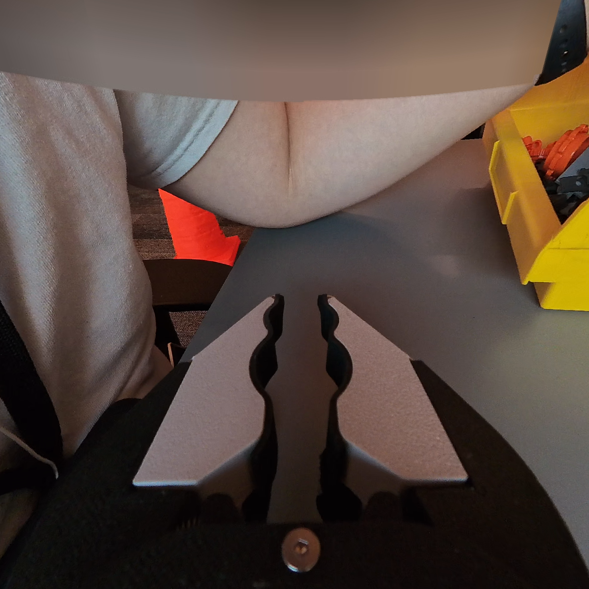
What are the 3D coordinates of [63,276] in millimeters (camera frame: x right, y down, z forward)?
(-119, -8, 173)

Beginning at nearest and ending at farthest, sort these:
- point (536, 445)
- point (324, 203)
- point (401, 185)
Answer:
point (536, 445) → point (324, 203) → point (401, 185)

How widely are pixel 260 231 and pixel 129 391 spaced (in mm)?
182

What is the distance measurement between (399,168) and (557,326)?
15.2cm

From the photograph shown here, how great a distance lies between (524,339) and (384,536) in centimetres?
18.1

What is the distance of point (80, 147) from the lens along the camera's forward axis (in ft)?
0.594

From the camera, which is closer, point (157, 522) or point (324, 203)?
point (157, 522)

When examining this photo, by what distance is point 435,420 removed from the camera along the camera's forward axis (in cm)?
7.2

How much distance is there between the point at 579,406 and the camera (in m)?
0.149

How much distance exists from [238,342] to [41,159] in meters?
0.141

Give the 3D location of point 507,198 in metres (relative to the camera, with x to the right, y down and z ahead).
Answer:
(0.144, -0.064, 0.219)

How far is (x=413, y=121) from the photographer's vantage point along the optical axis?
0.228 m

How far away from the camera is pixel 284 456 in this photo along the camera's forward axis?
0.160 meters

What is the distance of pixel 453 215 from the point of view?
0.281 meters

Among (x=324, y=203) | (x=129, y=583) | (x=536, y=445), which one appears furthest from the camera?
(x=324, y=203)

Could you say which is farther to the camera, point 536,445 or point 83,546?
point 536,445

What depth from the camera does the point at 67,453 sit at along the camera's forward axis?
182 mm

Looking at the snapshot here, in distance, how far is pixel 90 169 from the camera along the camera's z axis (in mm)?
185

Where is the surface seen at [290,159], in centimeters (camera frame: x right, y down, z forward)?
(-0.2, -10.5, 26.8)

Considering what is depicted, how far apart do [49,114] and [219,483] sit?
0.192m

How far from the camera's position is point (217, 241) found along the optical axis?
1431mm

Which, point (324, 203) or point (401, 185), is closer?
point (324, 203)

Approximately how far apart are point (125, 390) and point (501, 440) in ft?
0.712
